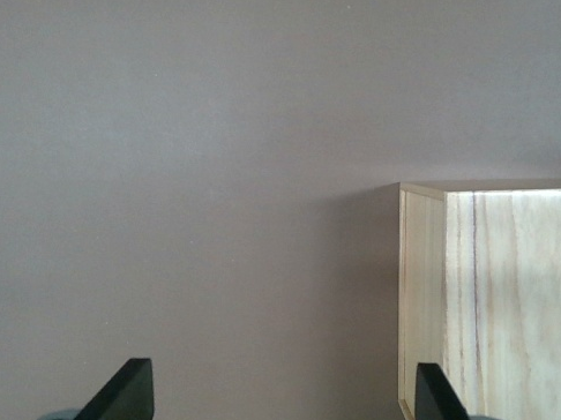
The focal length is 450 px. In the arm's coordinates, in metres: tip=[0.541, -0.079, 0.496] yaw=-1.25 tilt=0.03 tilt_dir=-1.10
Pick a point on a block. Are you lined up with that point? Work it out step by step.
Block: pixel (538, 286)
Spot straight below the gripper: (297, 233)
Error right in the picture ≈ 0.254 m
Error up in the picture ≈ -0.038 m
Picture right, in the arm's axes = (cos(yaw), sin(yaw)) = (cos(-1.25), sin(-1.25)) = (0.315, -0.949)
Picture up, in the arm's axes = (-sin(yaw), cos(yaw)) = (0.949, 0.315)
Move = error right * picture right + error up * picture up = 0.254 * (0.315, -0.949) + (-0.038) * (0.949, 0.315) = (0.044, -0.253) m
New position = tip + move = (0.541, -0.079) + (0.044, -0.253) = (0.585, -0.332) m
Distance to move = sqrt(0.044^2 + (-0.253)^2) = 0.257 m
Lined up (within 0.02 m)? 0.257 >= 0.02, so no
